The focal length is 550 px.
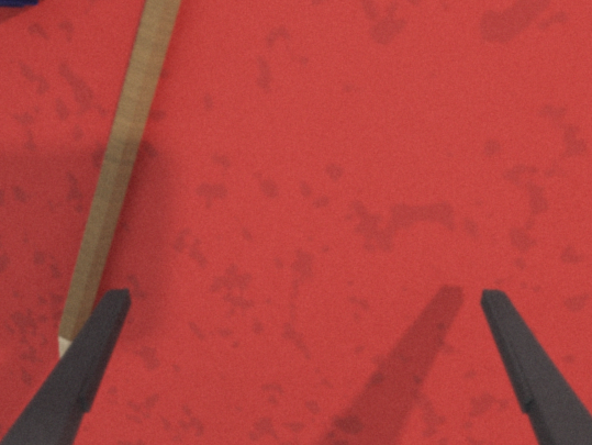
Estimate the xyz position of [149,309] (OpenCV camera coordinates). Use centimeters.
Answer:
(-4.1, 2.4, 15.7)

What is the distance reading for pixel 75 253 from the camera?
15.7cm

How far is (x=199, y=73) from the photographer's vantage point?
131 millimetres

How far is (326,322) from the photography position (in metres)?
0.14

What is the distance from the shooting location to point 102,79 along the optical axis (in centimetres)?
13.8

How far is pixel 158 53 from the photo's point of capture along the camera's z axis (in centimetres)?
12.6

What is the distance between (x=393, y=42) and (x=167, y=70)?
0.178ft

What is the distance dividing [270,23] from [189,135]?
1.34 inches

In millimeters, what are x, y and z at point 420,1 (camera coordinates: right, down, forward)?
(26, -46, 115)

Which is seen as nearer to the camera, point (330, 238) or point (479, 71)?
point (479, 71)

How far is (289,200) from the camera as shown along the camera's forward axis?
13.7cm

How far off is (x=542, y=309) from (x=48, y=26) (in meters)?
0.14

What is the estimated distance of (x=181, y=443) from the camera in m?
0.17

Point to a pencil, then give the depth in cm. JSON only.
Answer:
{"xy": [126, 132], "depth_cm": 13.3}

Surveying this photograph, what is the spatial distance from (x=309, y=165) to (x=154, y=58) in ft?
0.14

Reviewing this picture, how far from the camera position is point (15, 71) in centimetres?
14.3

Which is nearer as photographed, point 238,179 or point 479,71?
point 479,71
